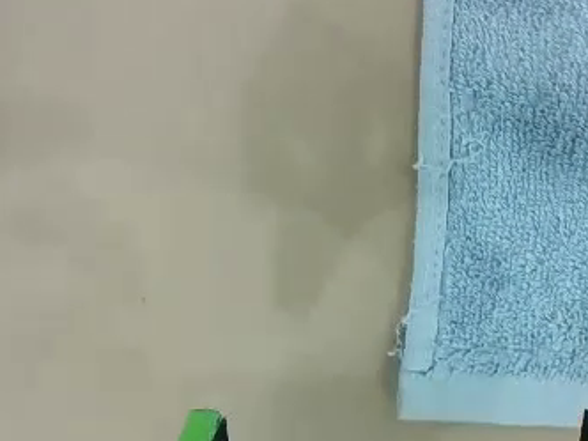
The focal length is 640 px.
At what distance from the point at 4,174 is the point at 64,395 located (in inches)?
2.88

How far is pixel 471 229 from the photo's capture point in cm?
15.6

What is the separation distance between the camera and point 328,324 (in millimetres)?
171

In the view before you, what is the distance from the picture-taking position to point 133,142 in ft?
0.536

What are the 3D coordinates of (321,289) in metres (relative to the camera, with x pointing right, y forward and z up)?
(0.007, 0.168, -0.018)

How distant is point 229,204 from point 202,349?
0.045 m

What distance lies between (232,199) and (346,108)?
37 millimetres

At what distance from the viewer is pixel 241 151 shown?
159 mm

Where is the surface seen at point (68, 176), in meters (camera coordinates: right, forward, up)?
(-0.062, 0.169, 0.013)

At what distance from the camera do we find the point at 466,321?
6.45 inches

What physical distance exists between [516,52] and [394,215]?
0.050 metres

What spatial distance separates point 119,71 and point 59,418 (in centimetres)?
11.6

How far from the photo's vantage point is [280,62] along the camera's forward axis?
15.1 cm

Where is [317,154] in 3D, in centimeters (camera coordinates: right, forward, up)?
(0.6, 15.6, 1.6)

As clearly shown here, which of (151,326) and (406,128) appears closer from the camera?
(406,128)

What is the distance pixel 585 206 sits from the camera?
0.488 feet

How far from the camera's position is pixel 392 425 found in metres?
0.178

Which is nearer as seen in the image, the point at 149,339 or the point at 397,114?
the point at 397,114

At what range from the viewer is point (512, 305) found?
0.160m

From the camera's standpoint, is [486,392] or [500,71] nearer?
[500,71]

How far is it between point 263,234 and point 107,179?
0.045 meters
